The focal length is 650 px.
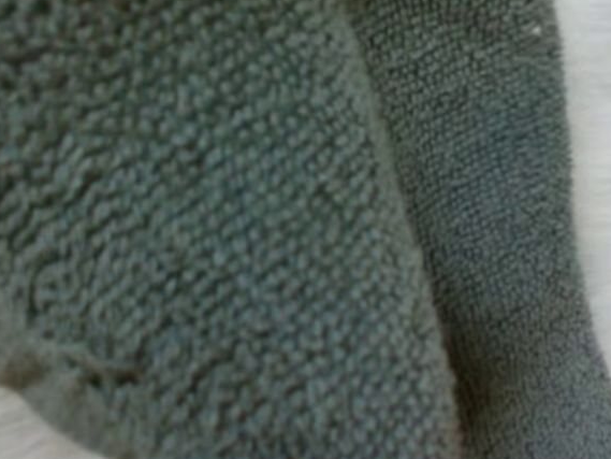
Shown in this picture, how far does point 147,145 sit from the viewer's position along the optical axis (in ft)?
0.307

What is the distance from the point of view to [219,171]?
9.6 centimetres

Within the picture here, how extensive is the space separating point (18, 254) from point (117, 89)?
2.6 cm

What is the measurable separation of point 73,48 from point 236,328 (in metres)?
0.044

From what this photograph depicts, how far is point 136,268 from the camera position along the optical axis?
9.3 centimetres

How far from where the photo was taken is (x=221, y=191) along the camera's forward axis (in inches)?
3.78

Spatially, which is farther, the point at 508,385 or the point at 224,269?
the point at 508,385

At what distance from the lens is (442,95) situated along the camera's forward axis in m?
0.147

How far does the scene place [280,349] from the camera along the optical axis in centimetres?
9.8

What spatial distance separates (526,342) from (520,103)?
0.056 metres

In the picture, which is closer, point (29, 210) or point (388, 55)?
point (29, 210)

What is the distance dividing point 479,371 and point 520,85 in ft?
0.218

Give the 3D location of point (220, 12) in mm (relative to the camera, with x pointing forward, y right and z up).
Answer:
(97, -12, 31)

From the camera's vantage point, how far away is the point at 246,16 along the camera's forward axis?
0.322 feet

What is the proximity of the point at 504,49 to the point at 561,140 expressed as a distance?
0.084 feet

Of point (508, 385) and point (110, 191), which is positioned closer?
point (110, 191)

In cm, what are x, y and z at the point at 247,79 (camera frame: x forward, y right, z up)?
(9.8, -0.9, 2.2)

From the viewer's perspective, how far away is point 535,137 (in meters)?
0.152

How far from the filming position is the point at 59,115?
0.091 meters

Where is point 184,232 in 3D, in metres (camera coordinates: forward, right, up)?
(0.094, -0.017, 0.000)

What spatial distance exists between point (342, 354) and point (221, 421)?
0.067 feet
